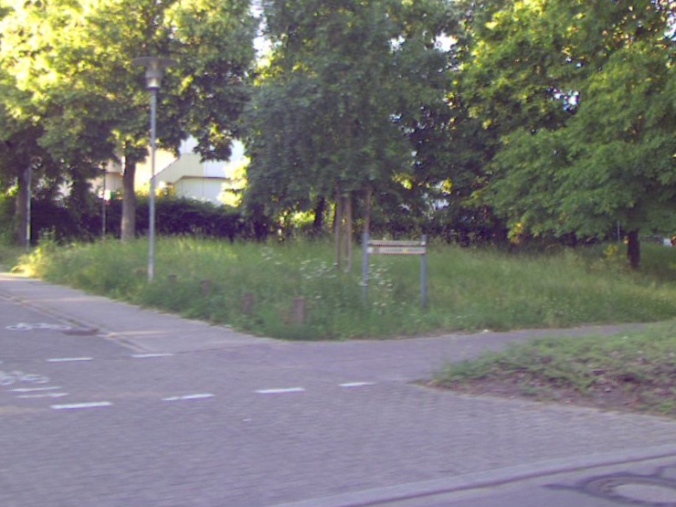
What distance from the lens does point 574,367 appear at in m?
8.90

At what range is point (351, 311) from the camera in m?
12.7

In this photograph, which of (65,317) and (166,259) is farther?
(166,259)

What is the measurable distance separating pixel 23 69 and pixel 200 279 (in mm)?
12017

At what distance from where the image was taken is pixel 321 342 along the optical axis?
1110 centimetres

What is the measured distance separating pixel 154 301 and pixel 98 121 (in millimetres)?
10587

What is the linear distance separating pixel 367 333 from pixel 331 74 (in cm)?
527

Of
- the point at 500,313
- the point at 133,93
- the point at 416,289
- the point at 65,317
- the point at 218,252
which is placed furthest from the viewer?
the point at 133,93

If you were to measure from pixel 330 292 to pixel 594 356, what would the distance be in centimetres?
477

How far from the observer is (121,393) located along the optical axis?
774 centimetres

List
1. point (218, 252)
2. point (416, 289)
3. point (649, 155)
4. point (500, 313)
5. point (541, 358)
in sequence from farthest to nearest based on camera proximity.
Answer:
point (649, 155), point (218, 252), point (416, 289), point (500, 313), point (541, 358)

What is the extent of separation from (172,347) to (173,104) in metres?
14.5

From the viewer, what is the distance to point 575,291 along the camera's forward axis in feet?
52.6

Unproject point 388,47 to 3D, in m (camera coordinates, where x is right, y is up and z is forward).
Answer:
(0.92, 3.79, 17.38)

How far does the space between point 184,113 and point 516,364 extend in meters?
16.5

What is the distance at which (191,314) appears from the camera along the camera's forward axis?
42.6 feet

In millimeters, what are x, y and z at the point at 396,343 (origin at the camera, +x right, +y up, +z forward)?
(691, -1058, 11275)

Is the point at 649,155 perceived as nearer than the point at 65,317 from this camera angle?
No

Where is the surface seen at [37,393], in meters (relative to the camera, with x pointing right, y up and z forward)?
(-2.60, -1.16, 7.55)

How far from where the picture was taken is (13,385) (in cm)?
786

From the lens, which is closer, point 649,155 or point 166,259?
point 166,259

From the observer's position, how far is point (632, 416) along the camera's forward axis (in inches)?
309

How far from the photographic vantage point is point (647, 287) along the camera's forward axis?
57.2ft
